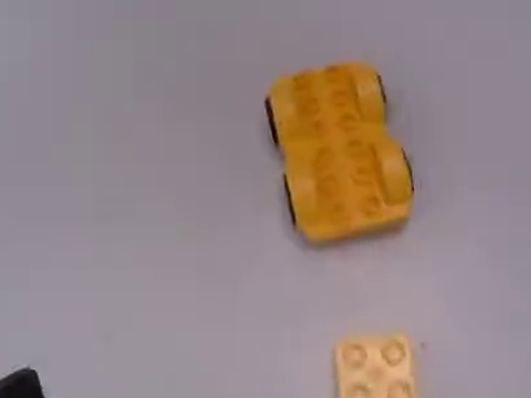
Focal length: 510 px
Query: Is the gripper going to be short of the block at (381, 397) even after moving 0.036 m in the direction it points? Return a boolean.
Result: True
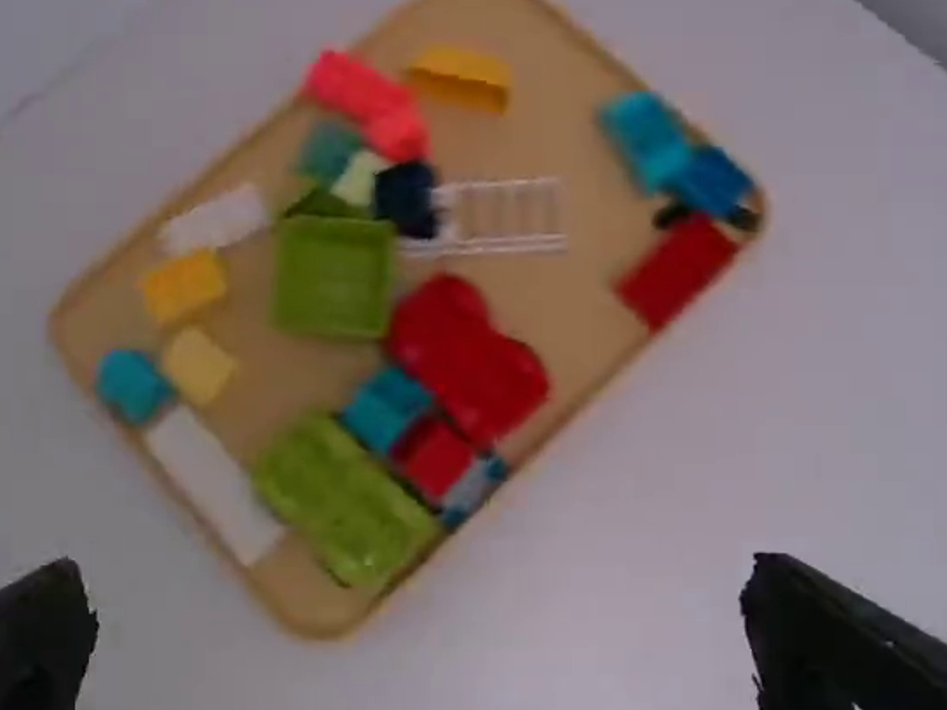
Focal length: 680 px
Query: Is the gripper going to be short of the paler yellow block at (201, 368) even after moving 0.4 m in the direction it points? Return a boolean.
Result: False
